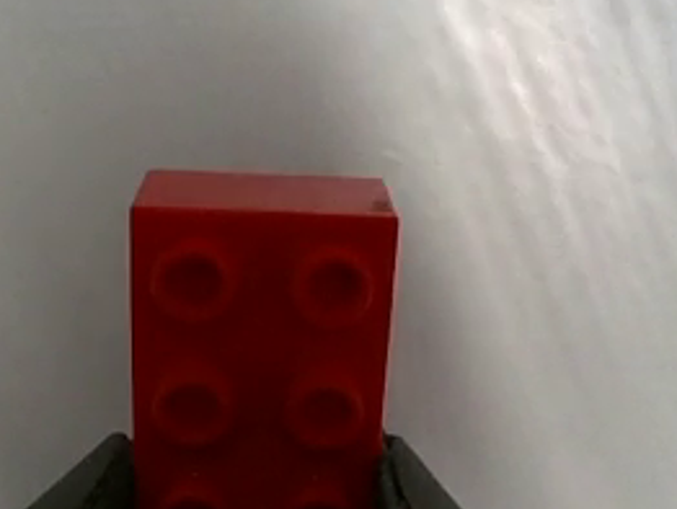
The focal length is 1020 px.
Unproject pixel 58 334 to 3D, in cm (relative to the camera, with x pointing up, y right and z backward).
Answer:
(-1.4, -4.7, -16.8)

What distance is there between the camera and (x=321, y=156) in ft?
0.53

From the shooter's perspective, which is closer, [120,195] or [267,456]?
[267,456]

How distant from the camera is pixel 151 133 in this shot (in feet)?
0.53

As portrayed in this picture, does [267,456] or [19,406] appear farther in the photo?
[19,406]

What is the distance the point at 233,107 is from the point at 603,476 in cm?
8.8

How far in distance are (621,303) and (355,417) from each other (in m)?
0.06

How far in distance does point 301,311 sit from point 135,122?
0.190 ft

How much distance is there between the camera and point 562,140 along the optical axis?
162 millimetres

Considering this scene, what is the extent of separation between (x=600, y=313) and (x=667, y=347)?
13 mm

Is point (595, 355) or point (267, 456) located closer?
point (267, 456)

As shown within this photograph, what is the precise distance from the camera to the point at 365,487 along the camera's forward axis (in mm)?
128

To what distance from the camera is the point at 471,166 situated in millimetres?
163

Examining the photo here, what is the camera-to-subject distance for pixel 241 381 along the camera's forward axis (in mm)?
124

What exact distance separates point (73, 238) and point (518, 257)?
72mm

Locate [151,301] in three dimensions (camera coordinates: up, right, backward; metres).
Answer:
(-0.006, -0.022, -0.121)

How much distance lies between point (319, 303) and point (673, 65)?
0.246 feet

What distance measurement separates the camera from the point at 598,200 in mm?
164

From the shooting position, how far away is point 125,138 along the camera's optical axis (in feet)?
0.53

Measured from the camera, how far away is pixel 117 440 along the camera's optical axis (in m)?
0.14

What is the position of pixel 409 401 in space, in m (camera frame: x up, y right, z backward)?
(-0.025, 0.012, -0.170)
